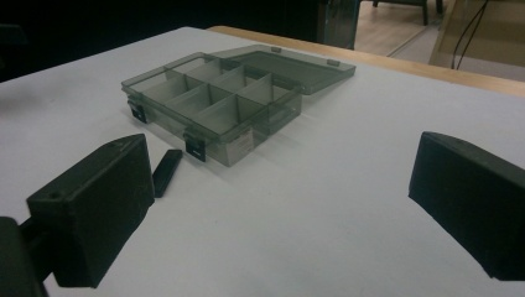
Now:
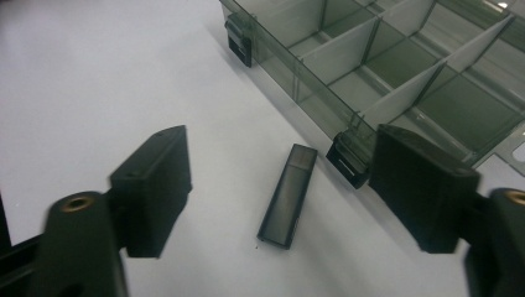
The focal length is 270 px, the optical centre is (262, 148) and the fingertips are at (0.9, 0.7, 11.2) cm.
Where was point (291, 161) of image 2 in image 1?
[165, 156]
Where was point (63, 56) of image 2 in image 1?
[18, 139]
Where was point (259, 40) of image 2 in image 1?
[147, 105]
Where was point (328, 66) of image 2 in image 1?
[187, 109]
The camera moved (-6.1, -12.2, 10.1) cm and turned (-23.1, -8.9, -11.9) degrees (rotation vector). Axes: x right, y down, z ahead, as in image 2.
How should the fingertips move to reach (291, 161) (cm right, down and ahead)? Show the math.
In image 1: (165, 156)
Lens distortion: small
With the camera's turn undone = (165, 156) rotated by (23.1, 8.9, 11.9) degrees = (216, 27)
Parallax in y = 27 - 161 = -134 px
Pixels from centre = 27 - 148 = -121 px
Depth = (focal length * move down - pixels from centre * move ahead) / parallax = (270 * (-12.2) - (-121) * 10.1) / (-134) = (-3294 - (-1222.1)) / (-134) = -2071.9 / (-134) = 15.5 cm
Right of the camera = (x - centre x) * depth / focal length = (291 - 262) * 15.5 / 270 = 1.7 cm
Down from the camera = (y - centre y) * depth / focal length = (161 - 148) * 15.5 / 270 = 0.7 cm
From the fingertips = (right, down, depth) - fingertips = (1.7, 0.7, 15.5) - (0.9, 0.7, 11.2) = (0.8, 0.0, 4.3) cm
Would the fingertips close on that exact spot? no
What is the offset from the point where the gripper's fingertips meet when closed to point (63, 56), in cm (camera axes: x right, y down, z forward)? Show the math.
In image 1: (18, 139)
Lens distortion: small
With the camera's turn undone = (18, 139) rotated by (23.1, 8.9, 11.9) degrees = (78, -18)
Parallax in y = -18 - 56 = -74 px
Pixels from centre = -18 - 148 = -166 px
Depth = (focal length * move down - pixels from centre * move ahead) / parallax = (270 * (-12.2) - (-166) * 10.1) / (-74) = (-3294 - (-1676.6)) / (-74) = -1617.4 / (-74) = 21.9 cm
Right of the camera ≈ -16.3 cm
Down from the camera ≈ -7.5 cm
From the fingertips = (right, down, depth) - fingertips = (-16.3, -7.5, 21.9) - (0.9, 0.7, 11.2) = (-17.2, -8.2, 10.7) cm
Would the fingertips close on that exact spot? no
